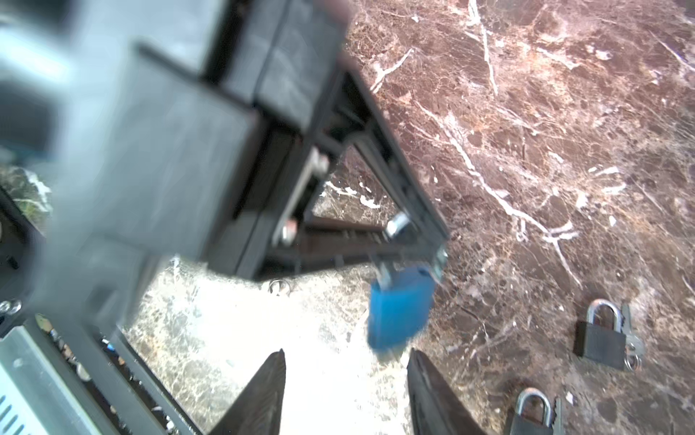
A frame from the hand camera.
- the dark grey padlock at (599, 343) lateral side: right
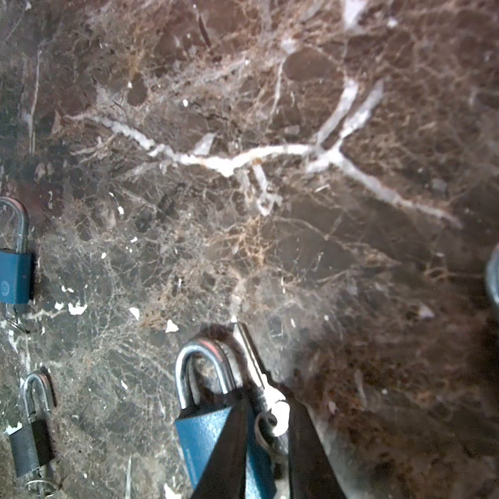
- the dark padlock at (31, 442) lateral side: left
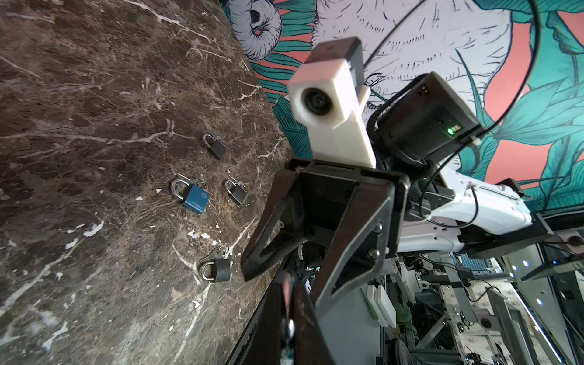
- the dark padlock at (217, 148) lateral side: left
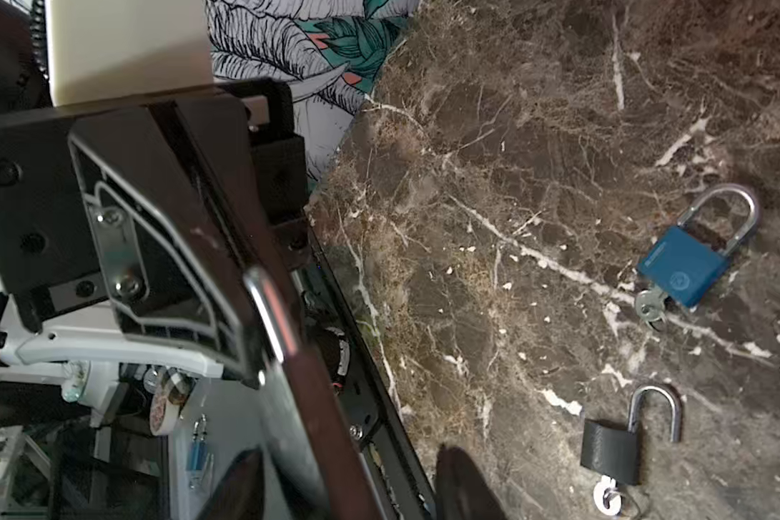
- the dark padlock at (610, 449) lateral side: right
